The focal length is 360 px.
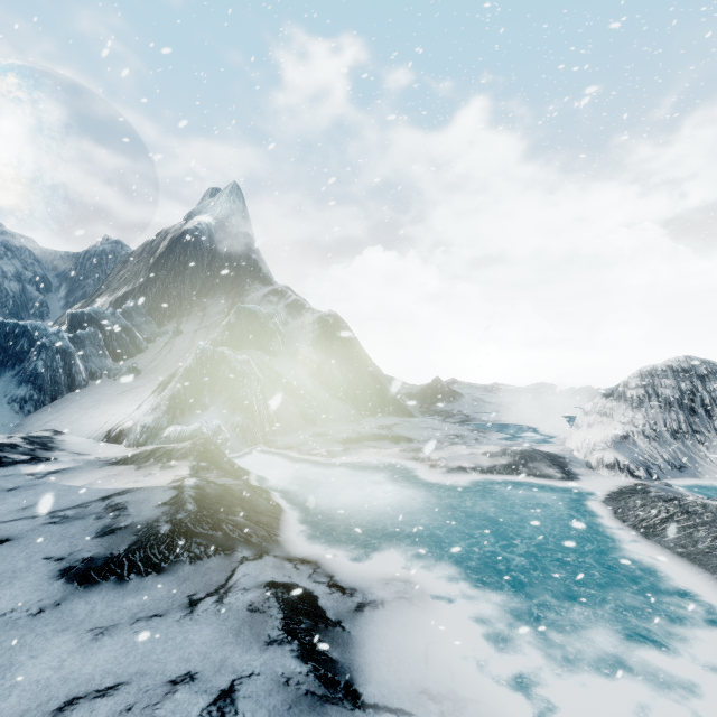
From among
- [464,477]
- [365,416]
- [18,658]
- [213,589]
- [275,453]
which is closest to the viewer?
[18,658]

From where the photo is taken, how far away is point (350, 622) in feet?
18.7

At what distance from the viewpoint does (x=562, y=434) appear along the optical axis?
25375 mm

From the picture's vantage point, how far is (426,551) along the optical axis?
857 centimetres

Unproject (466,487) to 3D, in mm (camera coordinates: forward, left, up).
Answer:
(13297, -4010, -4799)

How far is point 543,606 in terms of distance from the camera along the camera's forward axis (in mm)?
6645

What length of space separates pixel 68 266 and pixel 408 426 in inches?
3106

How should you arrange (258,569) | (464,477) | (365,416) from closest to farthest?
(258,569) → (464,477) → (365,416)

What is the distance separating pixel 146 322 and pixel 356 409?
2442 centimetres

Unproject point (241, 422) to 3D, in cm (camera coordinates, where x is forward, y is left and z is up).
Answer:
(2081, 680, -374)

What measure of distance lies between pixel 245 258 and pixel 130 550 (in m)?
44.7

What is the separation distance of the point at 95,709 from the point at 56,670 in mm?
1177

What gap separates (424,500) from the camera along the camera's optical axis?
12320mm

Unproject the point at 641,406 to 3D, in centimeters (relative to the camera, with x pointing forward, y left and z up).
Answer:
(1758, -1387, -233)

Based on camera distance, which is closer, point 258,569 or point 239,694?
point 239,694

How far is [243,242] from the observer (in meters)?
48.9

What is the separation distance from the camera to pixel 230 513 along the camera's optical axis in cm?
877

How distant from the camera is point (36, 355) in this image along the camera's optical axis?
24.6 meters

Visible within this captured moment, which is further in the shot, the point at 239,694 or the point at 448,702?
the point at 448,702

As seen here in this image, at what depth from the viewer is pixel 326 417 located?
2677cm

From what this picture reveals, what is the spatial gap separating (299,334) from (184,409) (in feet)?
53.0

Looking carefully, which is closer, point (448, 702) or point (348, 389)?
point (448, 702)

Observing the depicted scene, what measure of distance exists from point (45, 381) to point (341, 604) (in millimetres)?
27229
